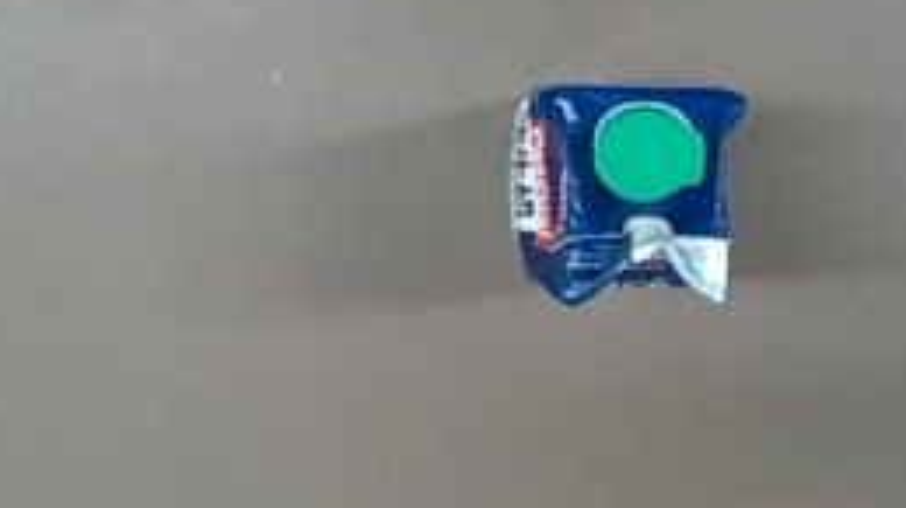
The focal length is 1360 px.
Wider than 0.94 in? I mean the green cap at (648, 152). Yes.
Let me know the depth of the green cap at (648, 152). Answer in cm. Approximately 43.9 cm.
